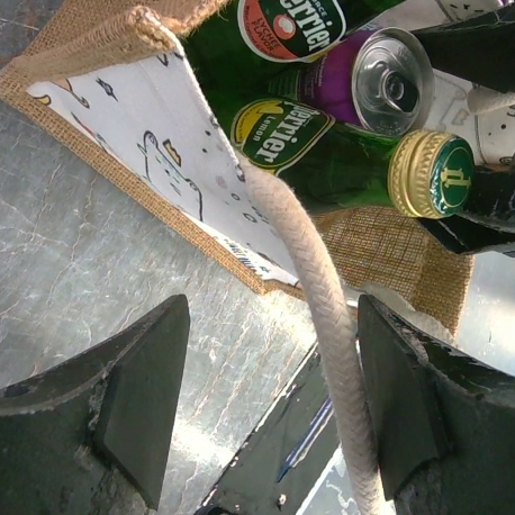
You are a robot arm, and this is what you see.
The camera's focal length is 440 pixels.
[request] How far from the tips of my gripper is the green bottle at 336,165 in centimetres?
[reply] About 5 centimeters
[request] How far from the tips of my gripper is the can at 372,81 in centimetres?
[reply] About 12 centimeters
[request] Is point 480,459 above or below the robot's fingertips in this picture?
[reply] Below
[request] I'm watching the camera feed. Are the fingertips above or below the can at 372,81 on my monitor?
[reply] Below
